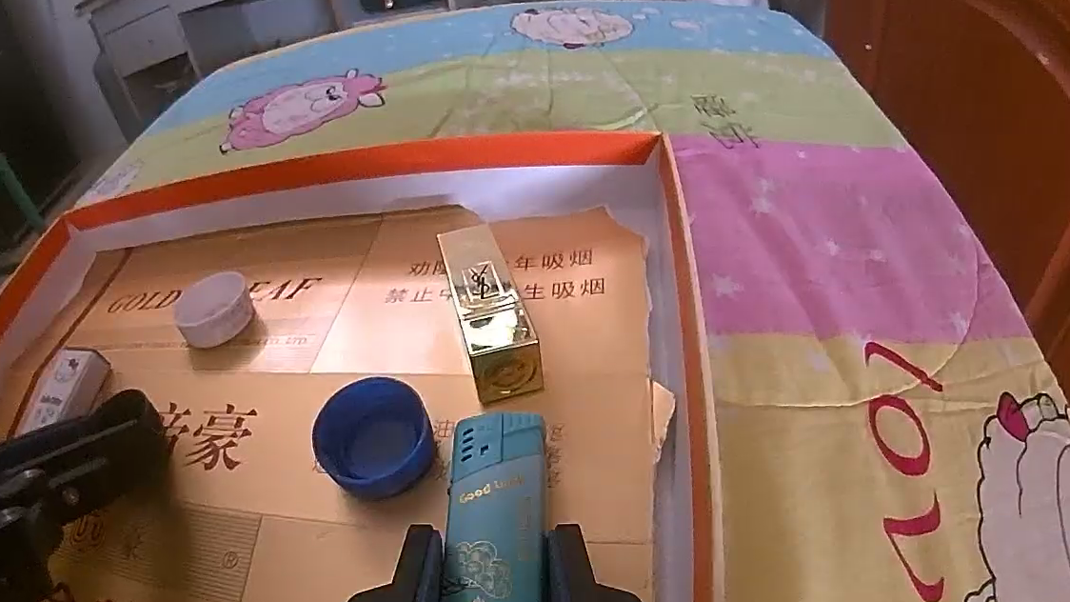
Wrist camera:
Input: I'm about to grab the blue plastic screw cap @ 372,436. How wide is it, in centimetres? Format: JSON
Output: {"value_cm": 3.1}
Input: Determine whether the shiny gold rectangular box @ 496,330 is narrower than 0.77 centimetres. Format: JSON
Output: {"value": false}
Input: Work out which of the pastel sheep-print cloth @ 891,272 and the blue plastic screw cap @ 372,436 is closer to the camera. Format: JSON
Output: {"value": "blue plastic screw cap"}
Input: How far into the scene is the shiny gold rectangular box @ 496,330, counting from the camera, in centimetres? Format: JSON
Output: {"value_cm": 15.1}
